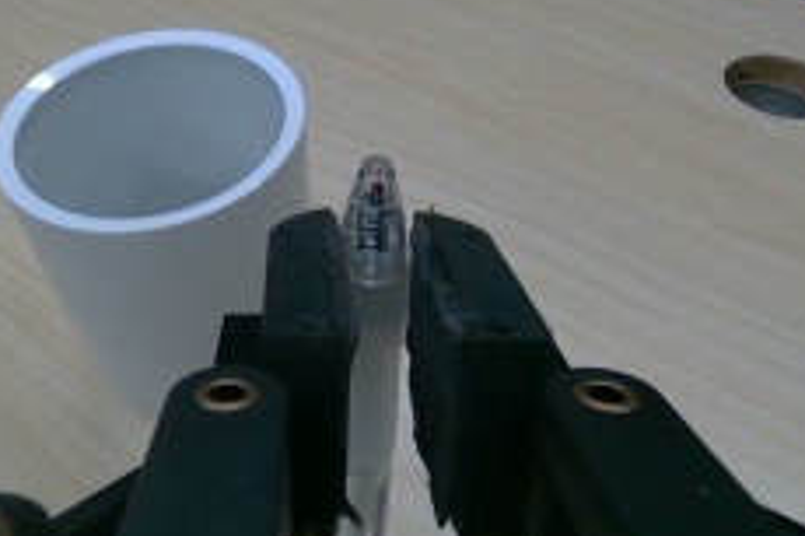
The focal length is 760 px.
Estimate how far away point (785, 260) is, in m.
0.281
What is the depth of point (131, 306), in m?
0.205
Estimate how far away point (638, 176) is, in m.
0.316
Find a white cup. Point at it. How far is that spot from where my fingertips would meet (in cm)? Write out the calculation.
Where the fingertips would meet: at (366, 268), depth: about 11.2 cm
White cup: at (152, 145), depth: about 25.7 cm
Ahead = object depth - fingertip depth = 25.7 - 11.2 = 14.5 cm
Right of the fingertips: about -6.1 cm
Down from the fingertips: about -3.3 cm
Straight-line distance = sqrt(ahead^2 + right^2 + down^2) = sqrt(14.5^2 + (-6.1)^2 + (-3.3)^2) = 16.1 cm
